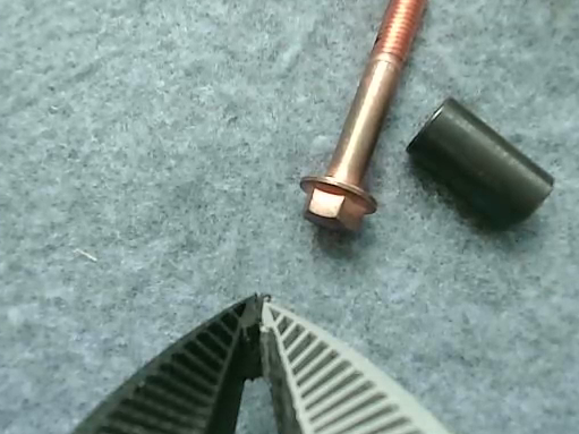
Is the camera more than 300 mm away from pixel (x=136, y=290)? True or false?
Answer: false
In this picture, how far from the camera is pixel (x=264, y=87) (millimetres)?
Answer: 146 mm
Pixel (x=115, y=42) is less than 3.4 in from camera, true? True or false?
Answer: false
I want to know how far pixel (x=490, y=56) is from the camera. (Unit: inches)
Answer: 5.8 in
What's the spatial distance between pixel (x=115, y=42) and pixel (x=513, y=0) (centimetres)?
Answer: 11.5 cm
